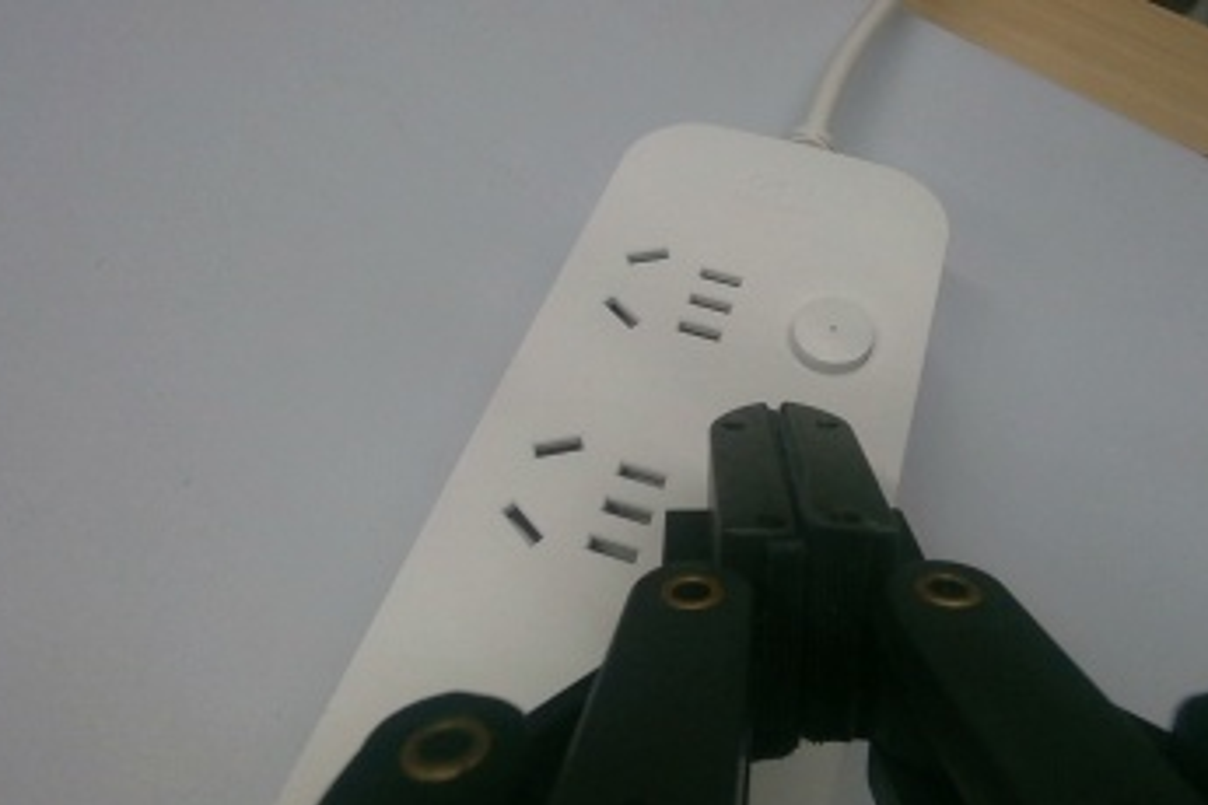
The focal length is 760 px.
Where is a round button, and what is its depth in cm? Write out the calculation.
Location: (835, 334)
Endpoints: (793, 336), (873, 336)
Apparent size = 873 - 793 = 80 px
Actual size ≈ 1.4 cm
Distance = focal length · actual size / apparent size = 760 · 1.4 / 80 = 13.3 cm
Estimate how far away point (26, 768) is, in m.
0.123
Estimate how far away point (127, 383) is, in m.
0.160
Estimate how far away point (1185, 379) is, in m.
0.169
